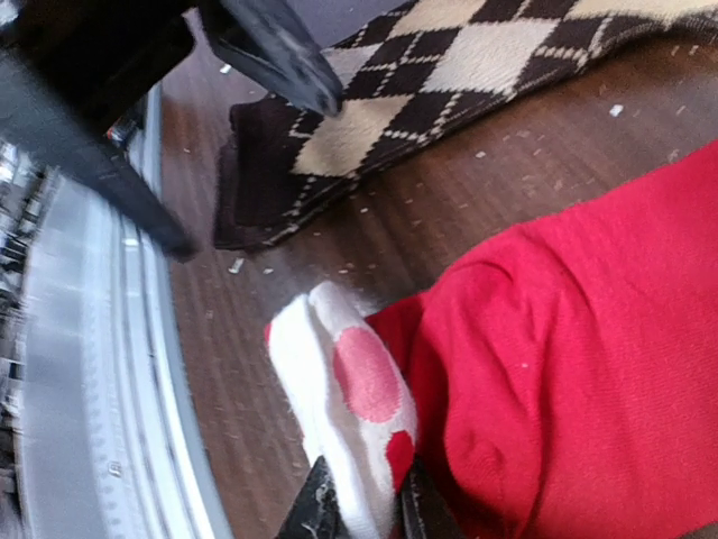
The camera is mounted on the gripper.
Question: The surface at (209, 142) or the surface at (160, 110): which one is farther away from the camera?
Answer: The surface at (160, 110) sits farther back.

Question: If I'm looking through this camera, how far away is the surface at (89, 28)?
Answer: It's 7.4 cm away.

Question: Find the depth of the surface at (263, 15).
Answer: The depth is 8.1 cm.

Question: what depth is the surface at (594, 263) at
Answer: Roughly 7.5 cm from the viewpoint.

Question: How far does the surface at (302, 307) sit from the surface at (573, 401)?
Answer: Estimated: 6.2 cm.

